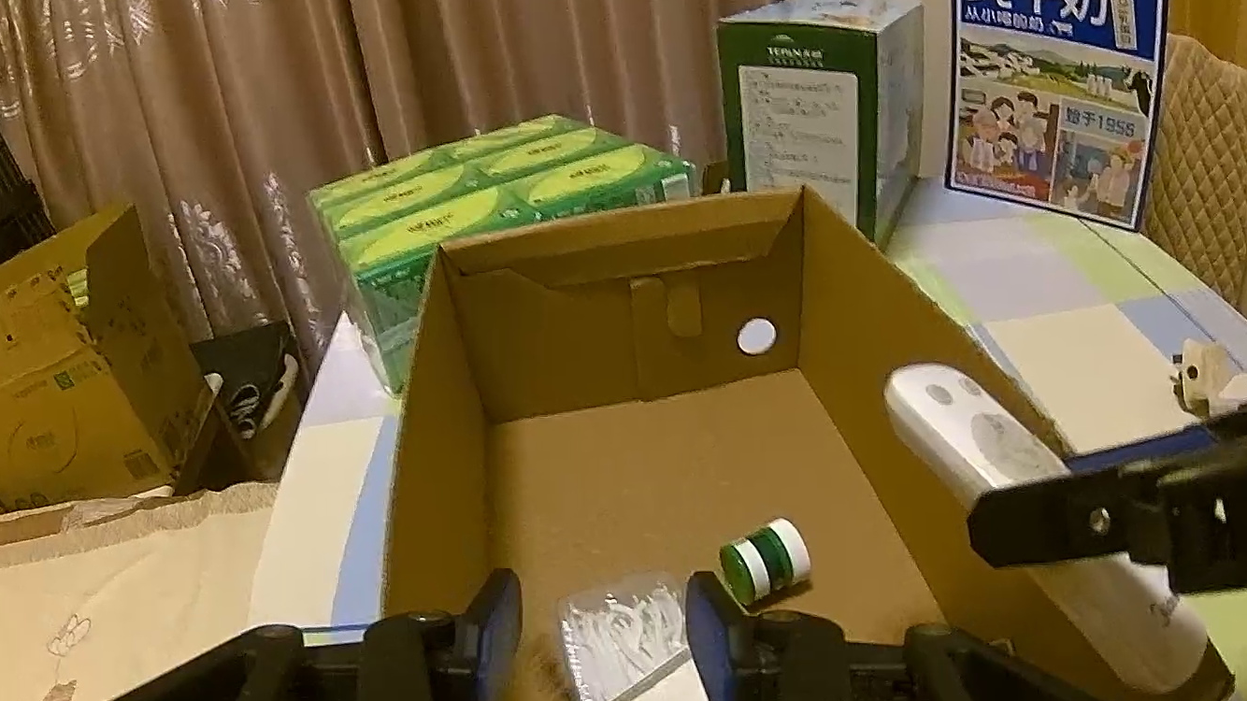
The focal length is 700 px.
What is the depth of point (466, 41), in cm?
124.9
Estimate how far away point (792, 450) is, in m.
0.390
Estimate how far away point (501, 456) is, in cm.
41.5
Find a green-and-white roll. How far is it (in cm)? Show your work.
Pixel: (764, 560)
Endpoints: (749, 533), (779, 592)
Apparent size = √((779 - 749)² + (592 - 533)²) = 66 px
True size ≈ 3.0 cm
Distance from the camera = focal length × true size / apparent size = 700 × 3.0 / 66 = 31.8 cm
